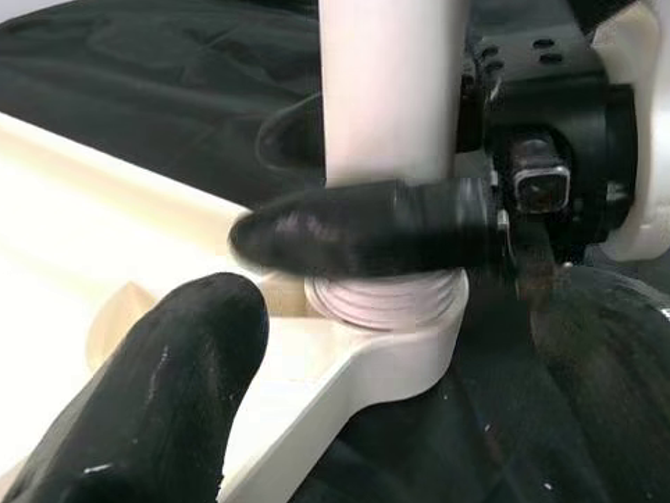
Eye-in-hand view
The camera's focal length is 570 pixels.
The surface at (186, 248) has a depth from the camera of 22.4 cm.
The camera sees the surface at (605, 480) at a depth of 7.3 cm.
The extra depth of the surface at (466, 366) over the surface at (601, 13) is 8.7 cm.
